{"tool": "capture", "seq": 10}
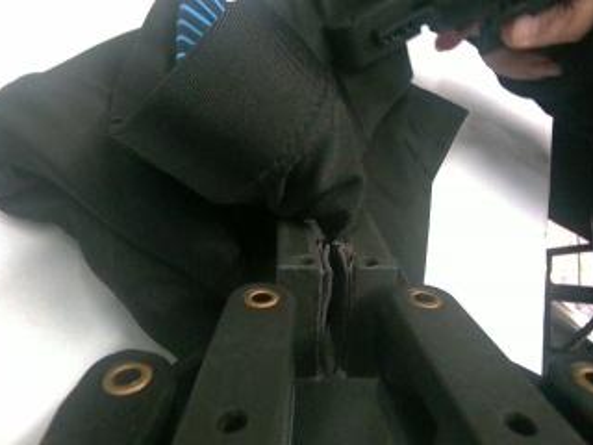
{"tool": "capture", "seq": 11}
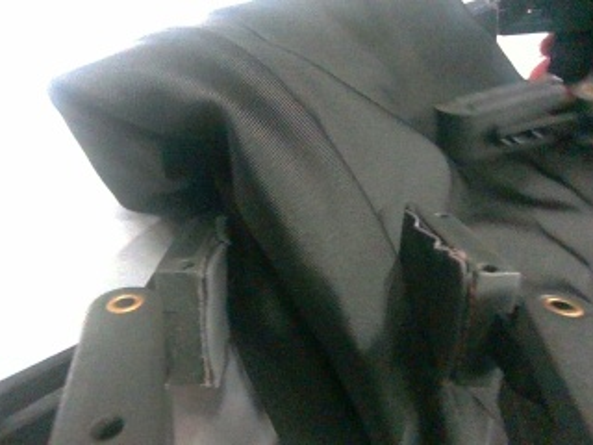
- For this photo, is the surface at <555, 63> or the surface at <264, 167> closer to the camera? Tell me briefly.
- the surface at <264, 167>
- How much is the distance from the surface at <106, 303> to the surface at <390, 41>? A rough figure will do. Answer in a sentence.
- The distance is about 126 millimeters.
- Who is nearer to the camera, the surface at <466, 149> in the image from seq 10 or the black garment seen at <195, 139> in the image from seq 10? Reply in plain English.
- Going with the black garment seen at <195, 139> in the image from seq 10.
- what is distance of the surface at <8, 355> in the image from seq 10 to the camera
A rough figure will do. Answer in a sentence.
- I'd say 100 millimeters.
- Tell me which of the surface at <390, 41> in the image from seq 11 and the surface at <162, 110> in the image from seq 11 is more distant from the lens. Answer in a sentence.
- The surface at <390, 41> in the image from seq 11, it's more distant.
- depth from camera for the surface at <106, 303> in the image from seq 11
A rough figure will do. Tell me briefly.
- 66 millimeters from the camera.
